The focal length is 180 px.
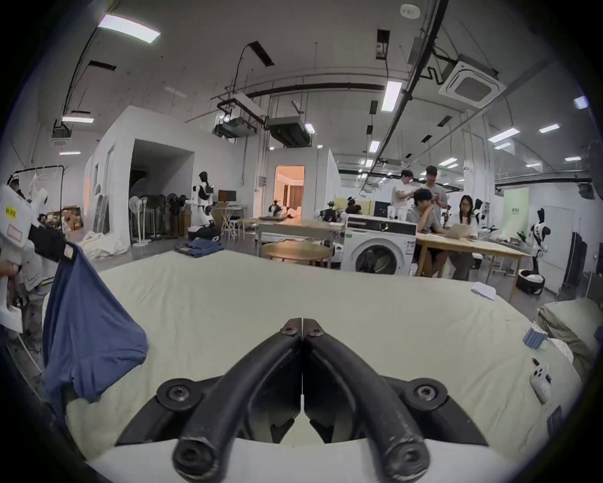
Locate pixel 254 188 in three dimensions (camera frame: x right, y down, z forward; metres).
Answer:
(-1.638, -1.838, 5.875)

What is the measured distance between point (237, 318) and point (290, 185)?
254.90 inches

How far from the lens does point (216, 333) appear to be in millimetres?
372

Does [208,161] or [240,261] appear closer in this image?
[240,261]

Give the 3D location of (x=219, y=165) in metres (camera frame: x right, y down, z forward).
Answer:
(-2.622, -2.416, 4.993)

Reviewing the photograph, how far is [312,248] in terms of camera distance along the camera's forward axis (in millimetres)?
1981

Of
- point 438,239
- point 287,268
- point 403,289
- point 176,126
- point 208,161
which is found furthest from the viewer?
point 208,161

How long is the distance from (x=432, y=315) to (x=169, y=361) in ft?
2.509

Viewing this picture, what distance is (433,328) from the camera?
0.405 meters

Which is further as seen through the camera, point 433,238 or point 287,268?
point 433,238

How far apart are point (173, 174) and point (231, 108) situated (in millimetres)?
2663

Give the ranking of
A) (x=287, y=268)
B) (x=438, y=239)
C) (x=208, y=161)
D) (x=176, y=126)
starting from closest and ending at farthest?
(x=287, y=268) < (x=438, y=239) < (x=176, y=126) < (x=208, y=161)

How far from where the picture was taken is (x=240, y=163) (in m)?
5.833

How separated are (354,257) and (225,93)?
5.566 meters

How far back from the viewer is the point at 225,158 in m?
5.157

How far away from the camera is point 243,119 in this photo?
4.485 meters

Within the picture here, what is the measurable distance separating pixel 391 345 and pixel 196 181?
541.6cm

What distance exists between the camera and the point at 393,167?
745.5cm

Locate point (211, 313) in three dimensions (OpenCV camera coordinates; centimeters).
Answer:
(-26.2, 20.8, 45.2)

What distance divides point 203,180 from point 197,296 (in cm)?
358.4

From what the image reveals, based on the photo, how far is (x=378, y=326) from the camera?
450 millimetres

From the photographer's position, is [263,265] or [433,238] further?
[433,238]

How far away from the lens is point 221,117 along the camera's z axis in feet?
14.952
